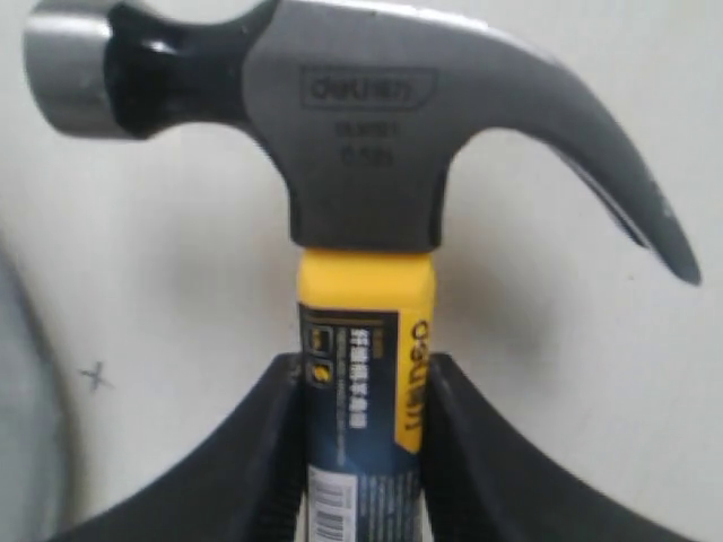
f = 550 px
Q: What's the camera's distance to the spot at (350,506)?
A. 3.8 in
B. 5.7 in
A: A
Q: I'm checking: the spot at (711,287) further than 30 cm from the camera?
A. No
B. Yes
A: A
